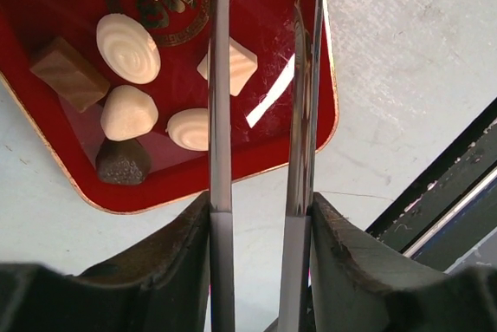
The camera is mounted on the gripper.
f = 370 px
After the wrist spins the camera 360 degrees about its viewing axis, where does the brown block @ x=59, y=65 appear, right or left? Left.
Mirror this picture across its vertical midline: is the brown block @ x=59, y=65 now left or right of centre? Right.
